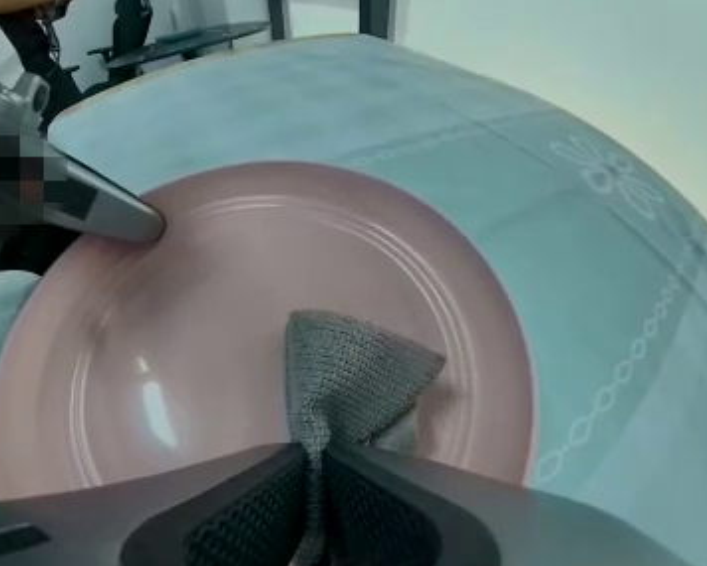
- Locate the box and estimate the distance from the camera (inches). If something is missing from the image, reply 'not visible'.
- not visible
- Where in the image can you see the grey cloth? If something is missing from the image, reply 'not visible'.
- [354, 364]
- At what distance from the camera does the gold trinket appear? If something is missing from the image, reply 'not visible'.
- not visible
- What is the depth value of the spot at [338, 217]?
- The spot at [338, 217] sits about 7.5 in away.
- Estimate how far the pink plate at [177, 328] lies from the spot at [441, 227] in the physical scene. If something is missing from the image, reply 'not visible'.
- 6.4 in or so.
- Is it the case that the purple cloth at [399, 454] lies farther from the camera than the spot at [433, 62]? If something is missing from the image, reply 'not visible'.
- not visible
